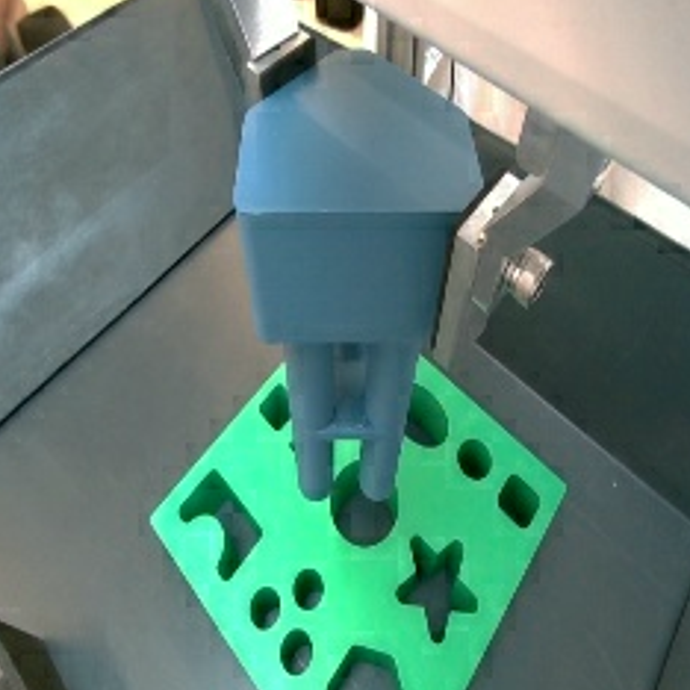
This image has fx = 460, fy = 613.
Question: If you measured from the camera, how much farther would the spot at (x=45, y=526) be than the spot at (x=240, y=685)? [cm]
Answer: Around 5.9 cm.

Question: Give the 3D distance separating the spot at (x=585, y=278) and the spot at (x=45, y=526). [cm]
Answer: Around 47.7 cm.

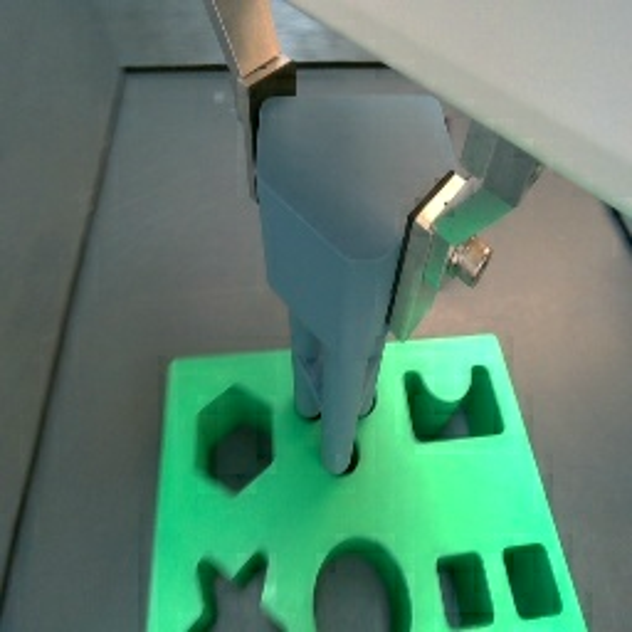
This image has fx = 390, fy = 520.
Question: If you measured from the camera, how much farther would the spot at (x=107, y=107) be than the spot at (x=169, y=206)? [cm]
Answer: Around 5.9 cm.

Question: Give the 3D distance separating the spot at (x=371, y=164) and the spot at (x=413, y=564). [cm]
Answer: Around 16.6 cm.

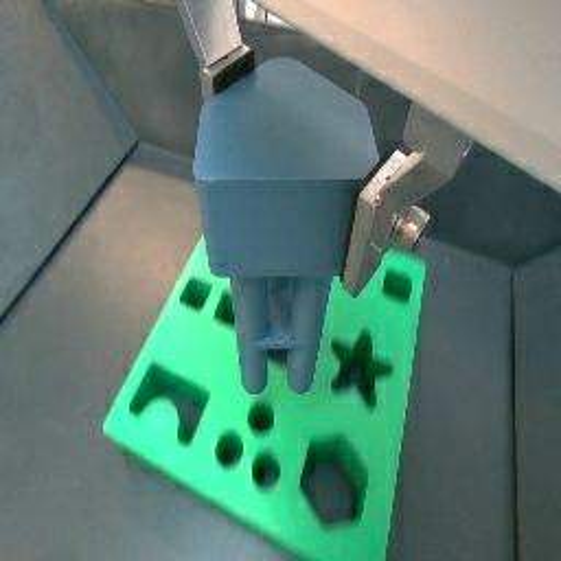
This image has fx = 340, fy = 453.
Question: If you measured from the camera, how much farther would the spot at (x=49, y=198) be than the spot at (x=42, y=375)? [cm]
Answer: Around 8.0 cm.

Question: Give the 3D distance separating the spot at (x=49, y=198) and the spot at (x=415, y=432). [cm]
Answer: Around 47.2 cm.

